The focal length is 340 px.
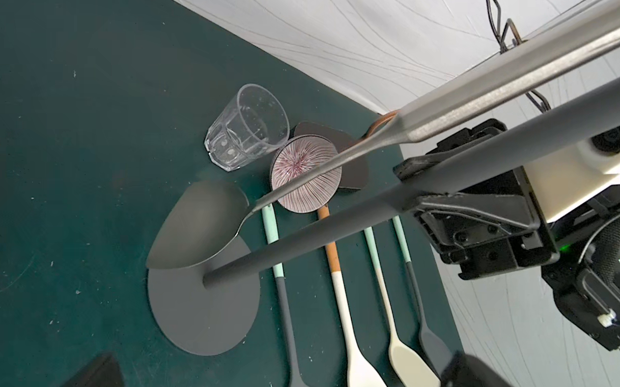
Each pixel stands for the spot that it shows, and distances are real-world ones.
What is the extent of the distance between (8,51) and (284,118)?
0.968ft

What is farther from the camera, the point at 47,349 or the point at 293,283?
the point at 293,283

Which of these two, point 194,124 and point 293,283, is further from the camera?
point 293,283

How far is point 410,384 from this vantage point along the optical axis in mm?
538

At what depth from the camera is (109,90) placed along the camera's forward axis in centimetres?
36.8

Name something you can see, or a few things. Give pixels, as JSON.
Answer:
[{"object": "metal spatula", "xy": [437, 111]}]

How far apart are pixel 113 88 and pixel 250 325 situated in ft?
0.985

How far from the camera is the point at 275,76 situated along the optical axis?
0.626m

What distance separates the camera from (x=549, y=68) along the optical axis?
6.26 inches

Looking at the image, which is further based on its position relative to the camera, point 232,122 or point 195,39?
point 195,39

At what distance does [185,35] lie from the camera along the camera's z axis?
487mm

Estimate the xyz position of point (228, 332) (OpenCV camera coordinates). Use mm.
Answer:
(-91, 141, 375)

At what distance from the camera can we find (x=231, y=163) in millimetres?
441

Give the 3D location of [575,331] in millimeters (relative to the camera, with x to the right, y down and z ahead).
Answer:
(506, 247, 707)

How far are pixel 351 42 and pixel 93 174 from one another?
540 mm

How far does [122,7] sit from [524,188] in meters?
0.482

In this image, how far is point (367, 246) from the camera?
640mm

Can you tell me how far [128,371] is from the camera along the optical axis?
294 mm
